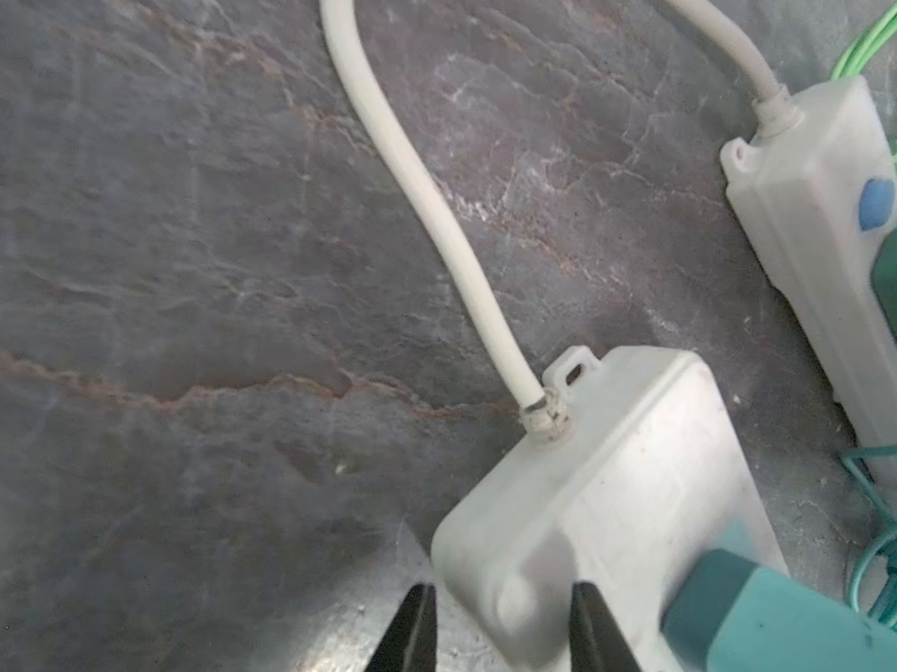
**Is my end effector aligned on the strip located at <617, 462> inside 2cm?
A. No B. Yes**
A.

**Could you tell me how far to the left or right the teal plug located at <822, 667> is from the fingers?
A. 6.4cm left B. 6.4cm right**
B.

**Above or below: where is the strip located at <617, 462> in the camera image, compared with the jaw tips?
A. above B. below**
A.

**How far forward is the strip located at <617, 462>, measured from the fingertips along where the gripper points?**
1.9cm

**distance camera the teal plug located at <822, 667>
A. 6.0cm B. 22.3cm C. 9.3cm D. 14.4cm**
C.

